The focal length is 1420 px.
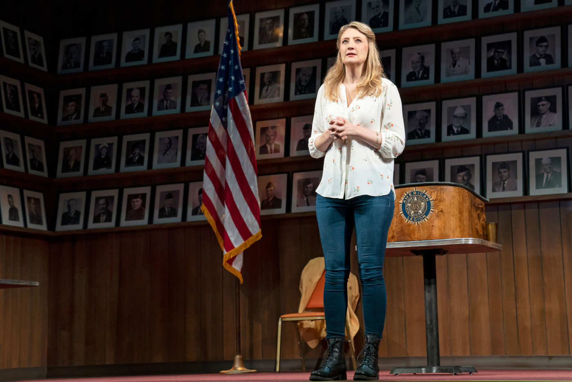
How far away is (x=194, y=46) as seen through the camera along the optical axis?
1228 centimetres

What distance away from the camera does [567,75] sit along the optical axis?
32.9 ft

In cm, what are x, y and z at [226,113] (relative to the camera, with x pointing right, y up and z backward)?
(-46, 59, -1090)

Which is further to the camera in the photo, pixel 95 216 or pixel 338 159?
pixel 95 216

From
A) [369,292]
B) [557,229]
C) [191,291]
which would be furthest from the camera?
[191,291]

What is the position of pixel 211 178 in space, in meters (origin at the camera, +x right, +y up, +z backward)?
(-0.56, 0.09, -10.80)

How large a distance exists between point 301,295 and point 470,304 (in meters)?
1.32

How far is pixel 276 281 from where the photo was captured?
11344 mm

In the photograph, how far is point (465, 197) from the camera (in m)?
7.12

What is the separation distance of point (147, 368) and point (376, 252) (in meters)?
7.12

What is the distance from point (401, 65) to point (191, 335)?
280 centimetres

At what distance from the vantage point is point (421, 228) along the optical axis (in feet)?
23.1

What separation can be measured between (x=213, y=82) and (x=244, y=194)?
183 centimetres

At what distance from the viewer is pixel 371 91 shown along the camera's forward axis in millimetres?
5164

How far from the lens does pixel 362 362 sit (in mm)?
4820

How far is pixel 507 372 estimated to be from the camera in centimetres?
845

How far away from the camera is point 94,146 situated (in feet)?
41.5

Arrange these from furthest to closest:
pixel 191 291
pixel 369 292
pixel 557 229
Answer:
1. pixel 191 291
2. pixel 557 229
3. pixel 369 292

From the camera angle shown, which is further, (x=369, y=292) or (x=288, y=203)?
(x=288, y=203)

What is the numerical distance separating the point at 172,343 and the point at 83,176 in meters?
1.73

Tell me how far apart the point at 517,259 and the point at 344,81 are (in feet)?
16.4

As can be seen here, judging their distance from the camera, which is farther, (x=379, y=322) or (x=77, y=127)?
(x=77, y=127)

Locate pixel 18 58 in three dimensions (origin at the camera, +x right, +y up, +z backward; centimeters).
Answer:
(-230, 114, -1222)
